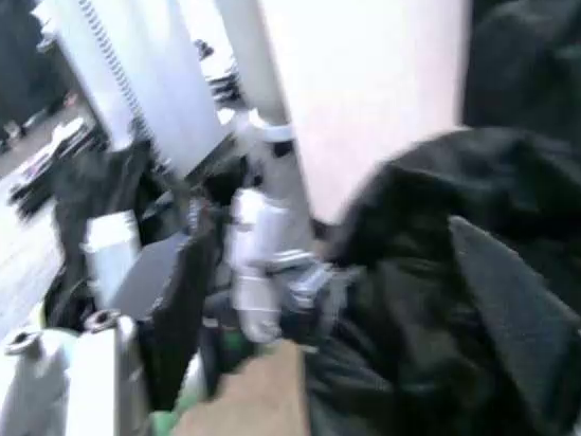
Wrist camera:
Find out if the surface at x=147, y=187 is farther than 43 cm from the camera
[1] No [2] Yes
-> [2] Yes
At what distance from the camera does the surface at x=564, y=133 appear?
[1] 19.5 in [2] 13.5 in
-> [2] 13.5 in
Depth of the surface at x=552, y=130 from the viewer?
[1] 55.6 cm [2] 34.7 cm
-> [2] 34.7 cm
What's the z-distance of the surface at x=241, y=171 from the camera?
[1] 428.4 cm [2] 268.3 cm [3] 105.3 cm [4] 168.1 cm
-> [3] 105.3 cm
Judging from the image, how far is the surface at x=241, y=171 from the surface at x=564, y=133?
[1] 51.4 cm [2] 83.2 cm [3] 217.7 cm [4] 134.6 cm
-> [2] 83.2 cm
